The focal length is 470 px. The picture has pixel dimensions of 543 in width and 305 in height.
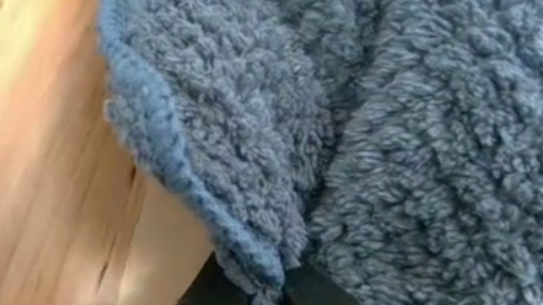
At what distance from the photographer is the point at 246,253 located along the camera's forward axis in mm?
82

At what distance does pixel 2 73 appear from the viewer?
86 millimetres

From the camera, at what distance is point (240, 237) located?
0.271 ft

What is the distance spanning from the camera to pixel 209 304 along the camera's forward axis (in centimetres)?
7.1

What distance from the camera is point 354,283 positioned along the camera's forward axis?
9.7 cm

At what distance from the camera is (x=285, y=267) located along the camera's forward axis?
87 mm
